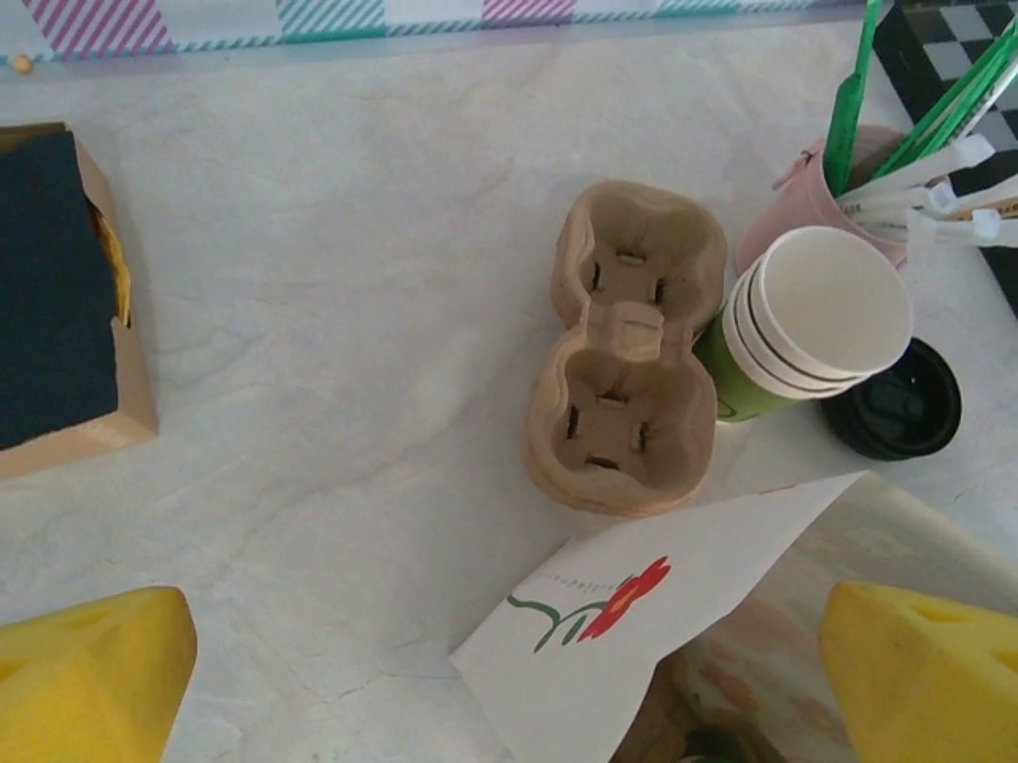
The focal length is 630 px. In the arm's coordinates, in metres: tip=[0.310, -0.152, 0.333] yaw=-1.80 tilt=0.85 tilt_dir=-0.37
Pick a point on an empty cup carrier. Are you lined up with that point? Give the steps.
Empty cup carrier: pixel (621, 342)
Where the gripper would land if lowered vertically: (421, 630)
Offset right in the picture ≈ 0.109 m
Offset up in the picture ≈ 0.160 m
Picture right, in the arm's axes = (cos(yaw), sin(yaw)) = (cos(-1.80), sin(-1.80)) = (-0.227, -0.974)
Picture up, in the arm's axes = (-sin(yaw), cos(yaw)) = (0.974, -0.227)
Move = offset right · picture right + offset up · picture up = 0.109 · (-0.227, -0.974) + 0.160 · (0.974, -0.227) = (0.131, -0.142) m
New position = tip + move = (0.310, -0.152) + (0.131, -0.142) = (0.441, -0.294) m
Length of the move = √(0.131² + (-0.142)²) = 0.193 m
Lined up (within 0.02 m)? 0.193 ≥ 0.02, so no
